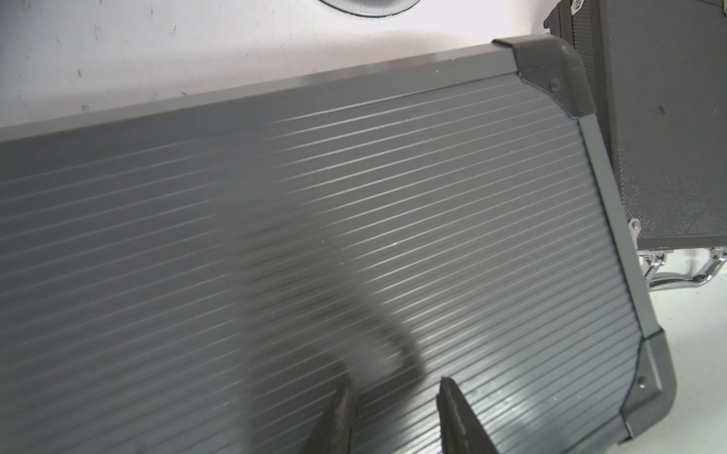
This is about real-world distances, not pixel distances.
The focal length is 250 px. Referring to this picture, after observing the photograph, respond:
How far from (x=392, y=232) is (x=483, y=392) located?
75 mm

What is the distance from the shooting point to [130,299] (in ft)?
0.278

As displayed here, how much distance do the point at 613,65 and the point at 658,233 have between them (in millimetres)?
122

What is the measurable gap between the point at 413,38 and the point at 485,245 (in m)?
0.199

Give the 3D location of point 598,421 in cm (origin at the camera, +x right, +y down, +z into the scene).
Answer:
(10.9, 8.6, 12.3)

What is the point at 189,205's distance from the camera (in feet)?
0.298

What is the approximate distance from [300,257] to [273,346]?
31 millimetres

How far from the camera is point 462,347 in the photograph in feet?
0.357

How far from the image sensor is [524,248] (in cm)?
12.1

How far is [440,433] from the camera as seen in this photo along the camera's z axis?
103 mm

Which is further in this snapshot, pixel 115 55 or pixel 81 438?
pixel 115 55

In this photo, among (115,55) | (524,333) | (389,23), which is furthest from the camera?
(389,23)

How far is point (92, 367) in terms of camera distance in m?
0.081

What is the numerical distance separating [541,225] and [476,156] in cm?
4.5

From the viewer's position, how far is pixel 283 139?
99 mm

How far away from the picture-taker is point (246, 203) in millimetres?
95

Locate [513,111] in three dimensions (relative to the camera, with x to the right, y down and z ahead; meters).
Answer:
(0.069, -0.056, 0.125)

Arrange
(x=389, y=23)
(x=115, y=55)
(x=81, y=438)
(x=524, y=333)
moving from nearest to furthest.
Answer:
(x=81, y=438) → (x=524, y=333) → (x=115, y=55) → (x=389, y=23)

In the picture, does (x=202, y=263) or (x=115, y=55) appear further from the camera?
(x=115, y=55)

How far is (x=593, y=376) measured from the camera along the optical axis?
124mm

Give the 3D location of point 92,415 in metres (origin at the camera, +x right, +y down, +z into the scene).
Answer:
(-0.089, 0.054, 0.080)
